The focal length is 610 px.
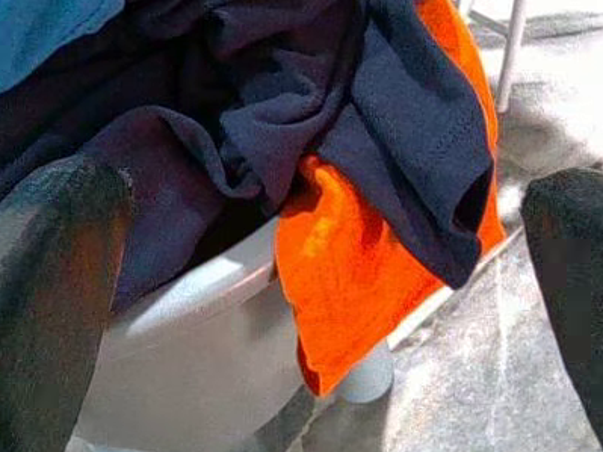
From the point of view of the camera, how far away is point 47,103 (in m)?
0.20

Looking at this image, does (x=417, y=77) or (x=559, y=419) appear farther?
(x=559, y=419)

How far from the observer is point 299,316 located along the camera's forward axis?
0.751 ft

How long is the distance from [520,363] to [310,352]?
617mm

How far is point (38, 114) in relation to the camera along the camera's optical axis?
20.0cm

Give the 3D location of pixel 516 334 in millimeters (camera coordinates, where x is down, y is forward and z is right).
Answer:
(141, 807, 281)

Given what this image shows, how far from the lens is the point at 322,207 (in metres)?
0.21

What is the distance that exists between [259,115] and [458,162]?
0.07 m

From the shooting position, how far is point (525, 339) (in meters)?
0.80

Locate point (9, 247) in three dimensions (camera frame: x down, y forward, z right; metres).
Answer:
(0.002, 0.069, -0.033)

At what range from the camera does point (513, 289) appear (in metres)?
0.84

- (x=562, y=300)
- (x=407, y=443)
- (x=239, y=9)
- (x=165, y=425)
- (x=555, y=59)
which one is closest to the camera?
(x=562, y=300)

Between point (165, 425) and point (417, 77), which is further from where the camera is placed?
point (165, 425)

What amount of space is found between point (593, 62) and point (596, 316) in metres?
1.16

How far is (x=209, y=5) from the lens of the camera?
0.20 m

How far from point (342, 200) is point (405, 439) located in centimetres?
60.6

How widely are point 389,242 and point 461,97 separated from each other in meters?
0.06

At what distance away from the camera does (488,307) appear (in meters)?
0.83

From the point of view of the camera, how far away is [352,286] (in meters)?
0.23

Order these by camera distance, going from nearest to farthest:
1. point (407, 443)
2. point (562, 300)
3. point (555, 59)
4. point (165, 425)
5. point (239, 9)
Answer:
1. point (562, 300)
2. point (239, 9)
3. point (165, 425)
4. point (407, 443)
5. point (555, 59)

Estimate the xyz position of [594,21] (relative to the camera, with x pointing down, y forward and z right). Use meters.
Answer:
(-0.392, 1.145, 0.565)

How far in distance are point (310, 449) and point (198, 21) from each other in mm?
635

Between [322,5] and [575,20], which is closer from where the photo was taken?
[322,5]
